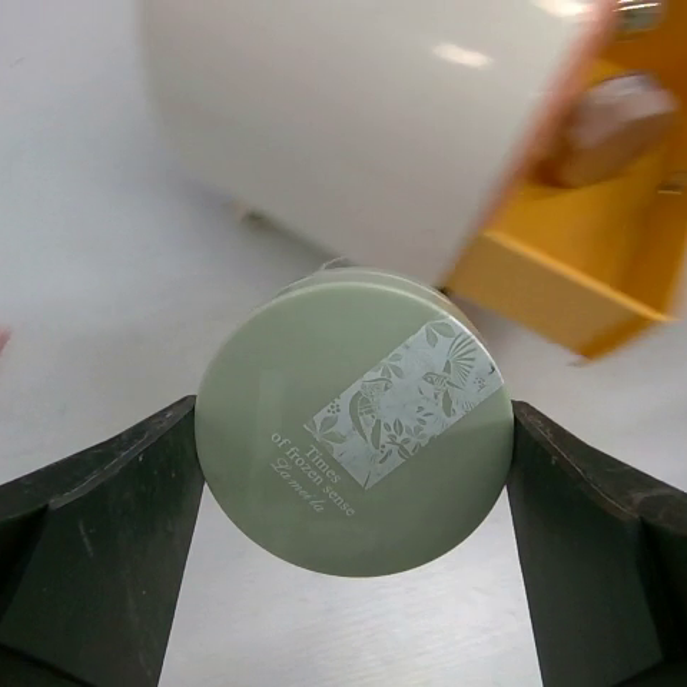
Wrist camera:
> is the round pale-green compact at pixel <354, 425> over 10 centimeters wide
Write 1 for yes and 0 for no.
0
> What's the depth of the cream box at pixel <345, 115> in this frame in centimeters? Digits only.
20.7
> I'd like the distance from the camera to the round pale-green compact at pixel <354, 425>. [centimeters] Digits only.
12.7
